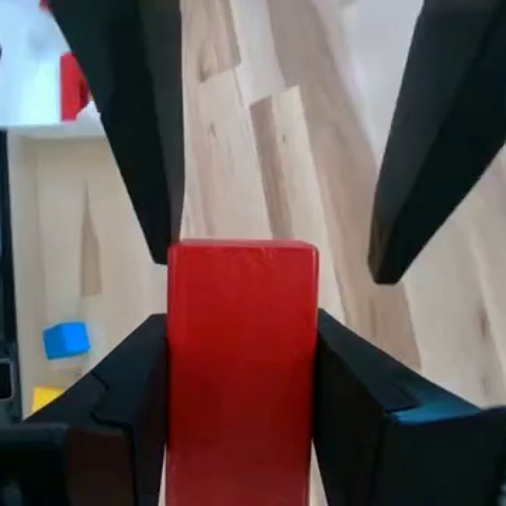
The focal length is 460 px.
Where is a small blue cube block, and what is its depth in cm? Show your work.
Pixel: (66, 338)
Opposite edges: (44, 344), (88, 335)
Span in pixels = sqrt((88 - 44)^2 + (344 - 335)^2) = 45 px
Physical span ≈ 4.3 cm
Depth = focal length * physical span / span in pixels = 460 * 4.3 / 45 = 44.0 cm
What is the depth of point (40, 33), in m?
0.511
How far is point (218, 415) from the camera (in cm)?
8.8
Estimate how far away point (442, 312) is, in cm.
30.0
